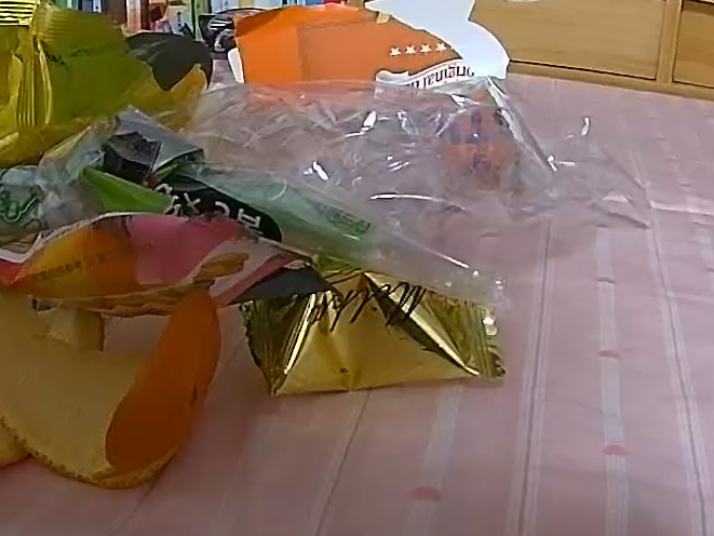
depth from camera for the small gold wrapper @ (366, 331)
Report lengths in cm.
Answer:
20.3 centimetres.
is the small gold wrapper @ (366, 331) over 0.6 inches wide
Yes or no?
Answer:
Yes.
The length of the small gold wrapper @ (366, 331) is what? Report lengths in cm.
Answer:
6.4 centimetres.
